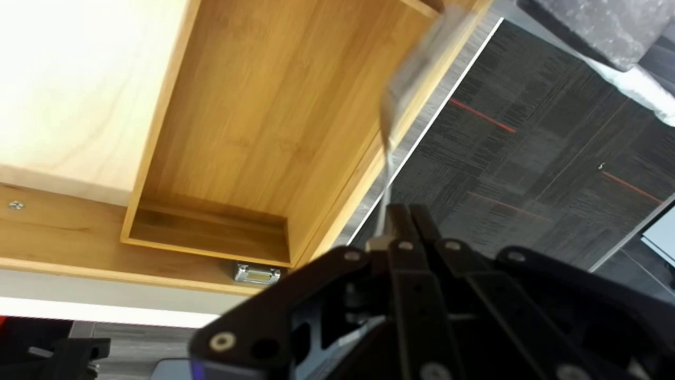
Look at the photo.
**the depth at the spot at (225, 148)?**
roughly 0.345 m

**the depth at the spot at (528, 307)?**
roughly 0.091 m

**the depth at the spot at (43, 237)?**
roughly 0.297 m

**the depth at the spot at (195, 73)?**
roughly 0.299 m

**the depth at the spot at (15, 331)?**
roughly 0.322 m

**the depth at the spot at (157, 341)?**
roughly 1.574 m

